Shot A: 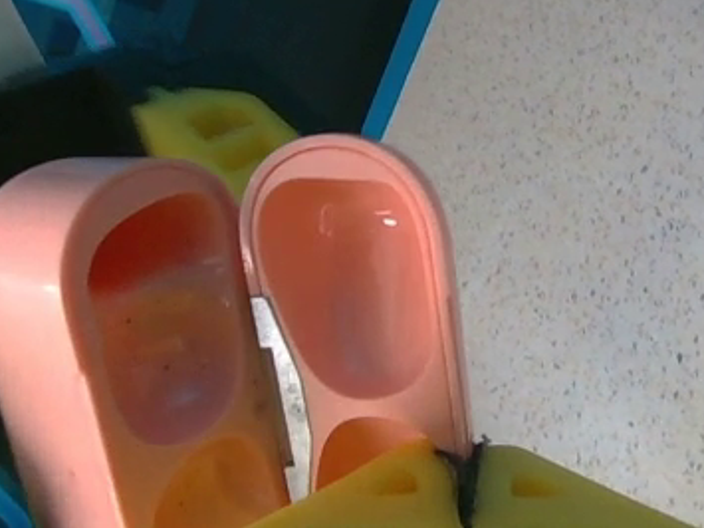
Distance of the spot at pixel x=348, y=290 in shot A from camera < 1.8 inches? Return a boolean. False
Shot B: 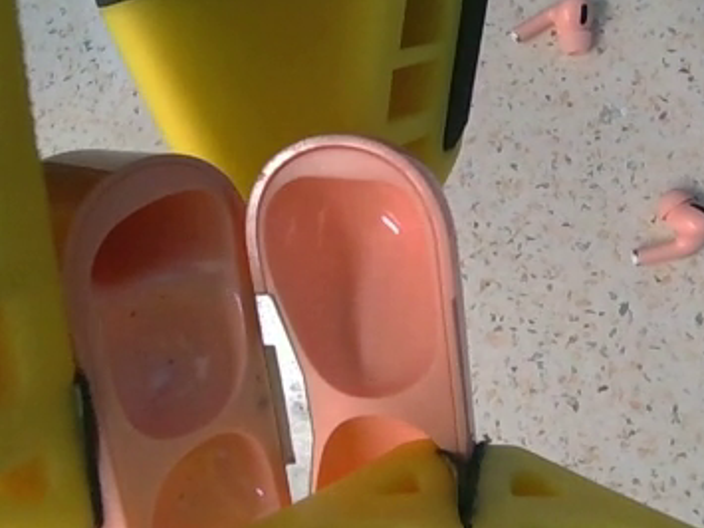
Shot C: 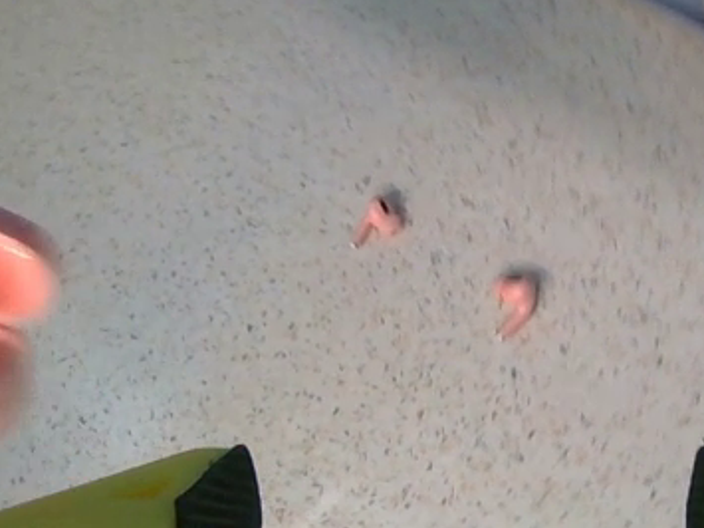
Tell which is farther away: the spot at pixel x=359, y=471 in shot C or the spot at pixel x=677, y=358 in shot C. The spot at pixel x=359, y=471 in shot C
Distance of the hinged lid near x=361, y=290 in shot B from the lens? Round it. 3 inches
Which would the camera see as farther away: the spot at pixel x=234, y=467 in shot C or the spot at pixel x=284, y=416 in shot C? The spot at pixel x=284, y=416 in shot C
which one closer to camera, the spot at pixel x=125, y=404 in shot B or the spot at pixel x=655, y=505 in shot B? The spot at pixel x=125, y=404 in shot B
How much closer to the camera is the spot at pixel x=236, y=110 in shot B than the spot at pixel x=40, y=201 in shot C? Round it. 17 inches
